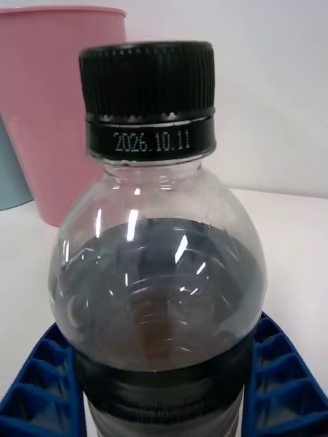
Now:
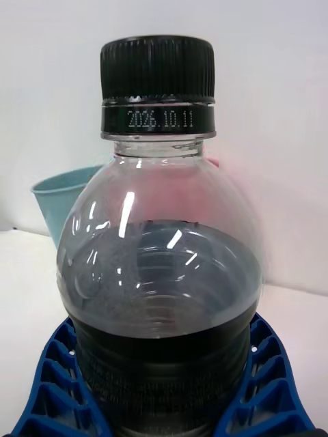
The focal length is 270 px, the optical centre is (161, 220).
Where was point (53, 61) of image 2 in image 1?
out of view
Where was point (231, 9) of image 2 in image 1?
out of view
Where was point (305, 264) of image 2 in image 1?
[216, 153]
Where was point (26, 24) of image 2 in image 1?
out of view
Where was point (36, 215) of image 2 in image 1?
out of view
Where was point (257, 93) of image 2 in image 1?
out of view
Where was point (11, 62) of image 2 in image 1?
out of view
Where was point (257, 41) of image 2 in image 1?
out of view
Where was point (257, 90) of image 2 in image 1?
out of view
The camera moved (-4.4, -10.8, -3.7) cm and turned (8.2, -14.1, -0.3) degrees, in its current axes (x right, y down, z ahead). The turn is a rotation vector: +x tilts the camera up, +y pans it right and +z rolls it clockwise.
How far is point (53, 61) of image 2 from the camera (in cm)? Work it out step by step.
In image 1: out of view, so can't triangulate
Depth ≈ 51.3 cm
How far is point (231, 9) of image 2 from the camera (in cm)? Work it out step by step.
In image 1: out of view, so can't triangulate
Depth ≈ 32.1 cm
